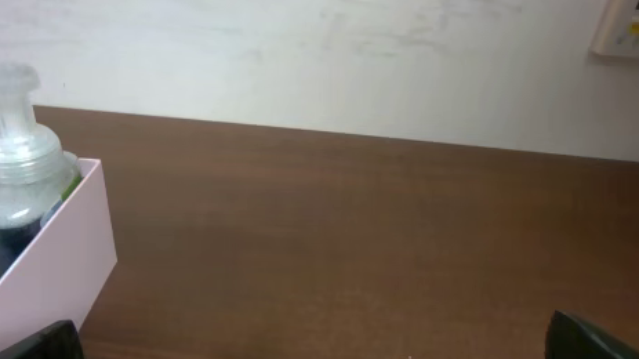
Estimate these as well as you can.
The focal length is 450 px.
Is pixel (591, 253) or is pixel (89, 314) the farther one from the camera? -> pixel (591, 253)
Is pixel (268, 36) or is pixel (173, 350) the farther one from the camera? -> pixel (268, 36)
Is pixel (304, 14) or is pixel (73, 269) the farther one from the camera? -> pixel (304, 14)
Camera-to-pixel (80, 321) range, in cm? Leave out the unit. -> 29.5
